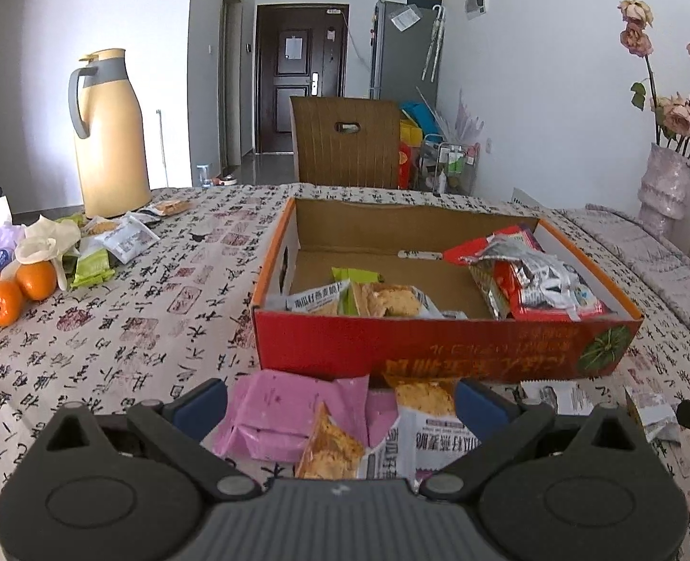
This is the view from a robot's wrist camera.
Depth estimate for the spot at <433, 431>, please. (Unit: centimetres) approx. 18.1 centimetres
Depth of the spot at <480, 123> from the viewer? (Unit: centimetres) approx. 189.8 centimetres
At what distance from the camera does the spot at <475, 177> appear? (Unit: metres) approx. 2.025 metres
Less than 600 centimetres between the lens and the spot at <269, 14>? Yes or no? yes
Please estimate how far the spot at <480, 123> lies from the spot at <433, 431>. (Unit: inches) approx. 84.5 inches
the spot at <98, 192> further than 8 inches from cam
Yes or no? yes
